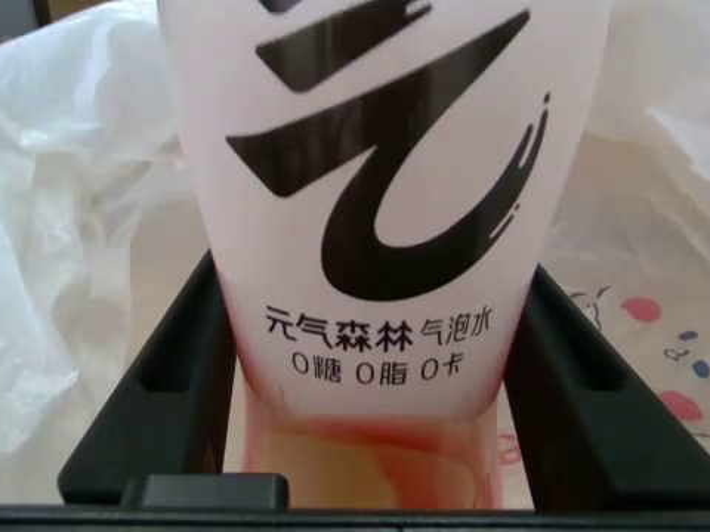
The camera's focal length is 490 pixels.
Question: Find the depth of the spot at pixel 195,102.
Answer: 7cm.

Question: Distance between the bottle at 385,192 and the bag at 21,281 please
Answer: 8cm.

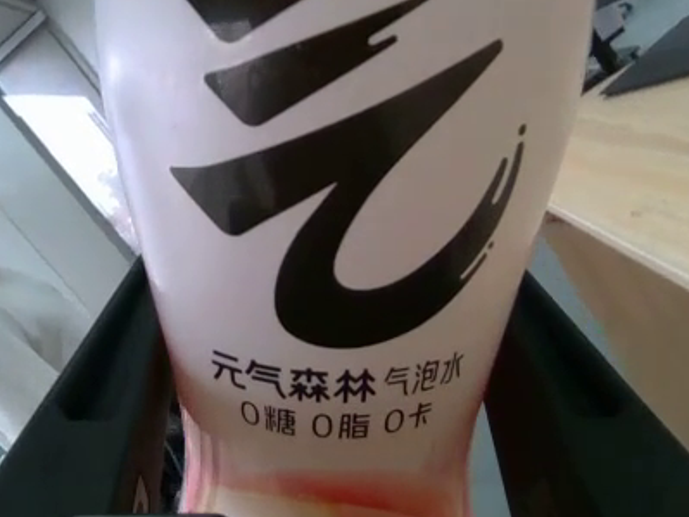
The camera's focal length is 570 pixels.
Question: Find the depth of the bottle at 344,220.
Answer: 7cm.

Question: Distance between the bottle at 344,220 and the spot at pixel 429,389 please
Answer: 3cm.

